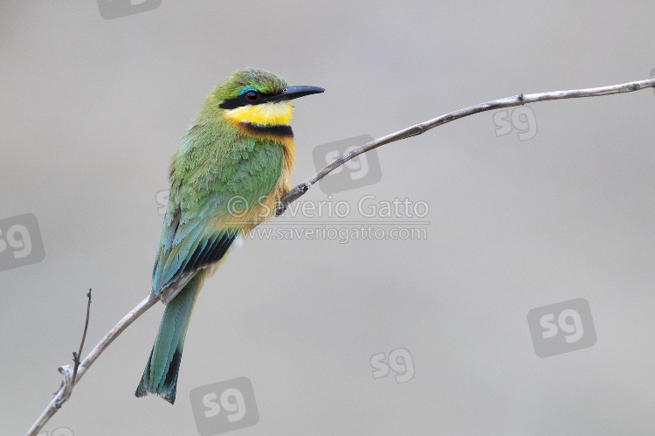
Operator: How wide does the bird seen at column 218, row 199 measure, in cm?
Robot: About 4.5 cm, judging by the image.
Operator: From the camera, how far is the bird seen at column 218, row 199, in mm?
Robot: Maybe 409 mm.
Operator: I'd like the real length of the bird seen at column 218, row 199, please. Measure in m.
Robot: It's about 0.148 m long.
